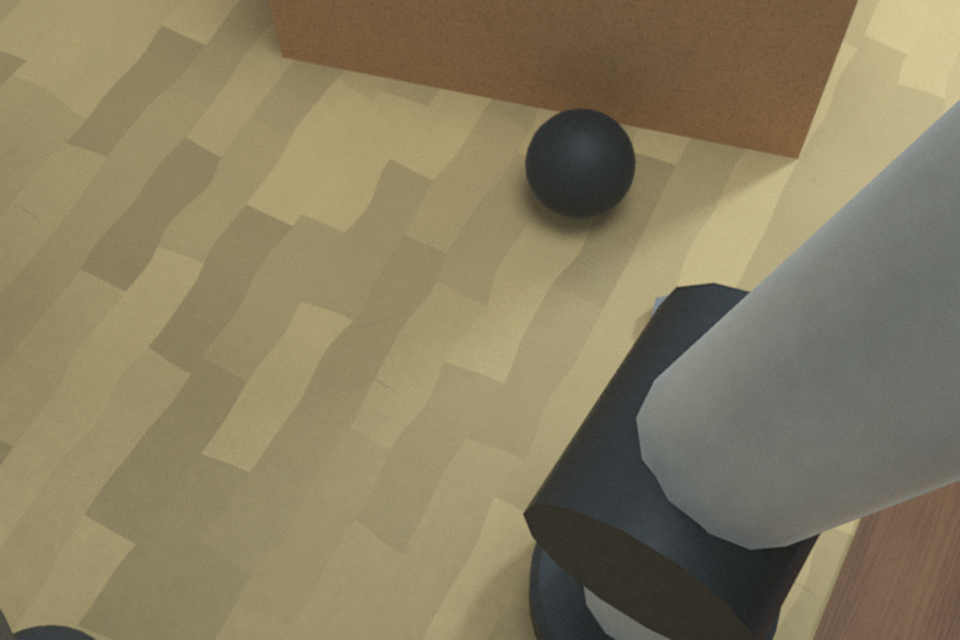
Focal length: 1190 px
The camera sees the ball located at <580, 164> at a depth of 59.4 cm.
The depth of the spot at <418, 358> is 60.5 cm.
The camera sees the spot at <636, 422> at a depth of 36.2 cm.
The depth at the spot at <470, 447> is 58.2 cm.
As far as I can tell, the spot at <28, 414> is 59.5 cm from the camera.
Looking through the camera, the spot at <455, 70> is about 66.4 cm away.
Measured point to point, the spot at <28, 414> and the spot at <455, 70> are 29.1 cm apart.
